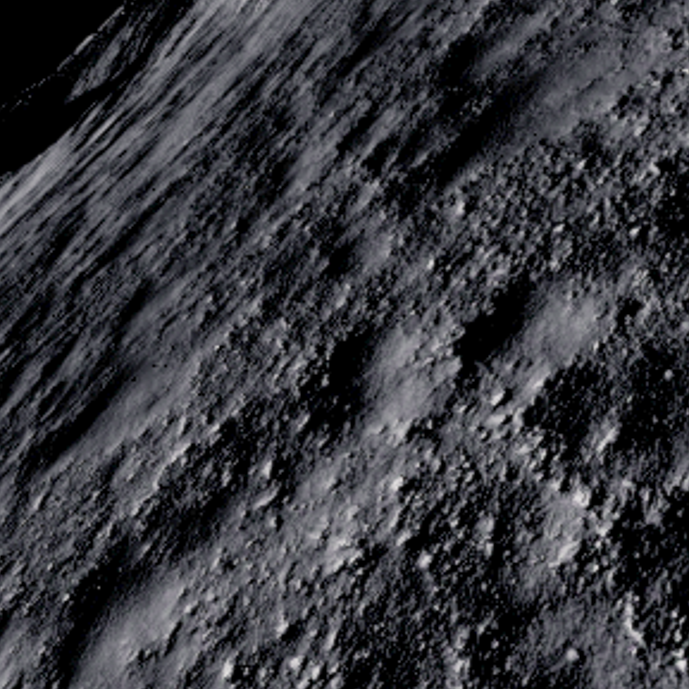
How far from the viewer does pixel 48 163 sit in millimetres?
28132

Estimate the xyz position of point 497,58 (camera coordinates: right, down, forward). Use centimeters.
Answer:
(130, -248, 712)

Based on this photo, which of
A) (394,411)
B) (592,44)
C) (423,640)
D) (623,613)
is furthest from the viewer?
(592,44)

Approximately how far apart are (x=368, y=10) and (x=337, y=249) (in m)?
5.89

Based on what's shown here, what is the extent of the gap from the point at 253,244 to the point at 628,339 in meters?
4.45

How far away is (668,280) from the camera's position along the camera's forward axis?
382cm

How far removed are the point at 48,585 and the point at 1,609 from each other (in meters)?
0.51

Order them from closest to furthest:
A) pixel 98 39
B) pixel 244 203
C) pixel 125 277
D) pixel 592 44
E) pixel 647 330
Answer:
pixel 647 330
pixel 592 44
pixel 244 203
pixel 125 277
pixel 98 39

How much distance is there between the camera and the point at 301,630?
3.46 m

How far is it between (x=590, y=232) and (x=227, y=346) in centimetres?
295

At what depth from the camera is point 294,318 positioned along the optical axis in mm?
5847

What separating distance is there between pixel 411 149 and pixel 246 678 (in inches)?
188

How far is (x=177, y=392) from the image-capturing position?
241 inches

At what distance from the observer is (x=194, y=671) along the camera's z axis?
144 inches

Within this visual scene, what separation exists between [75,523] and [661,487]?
13.8ft

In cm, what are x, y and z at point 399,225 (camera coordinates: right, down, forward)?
(38, -88, 593)

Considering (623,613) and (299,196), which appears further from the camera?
(299,196)

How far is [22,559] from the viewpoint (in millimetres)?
5594

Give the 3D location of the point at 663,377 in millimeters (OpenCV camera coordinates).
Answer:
(1342, 158, 3383)

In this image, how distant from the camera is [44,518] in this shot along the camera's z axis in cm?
588

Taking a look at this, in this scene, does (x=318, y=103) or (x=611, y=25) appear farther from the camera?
(x=318, y=103)

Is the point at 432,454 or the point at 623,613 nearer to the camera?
the point at 623,613

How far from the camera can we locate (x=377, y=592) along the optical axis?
11.1ft
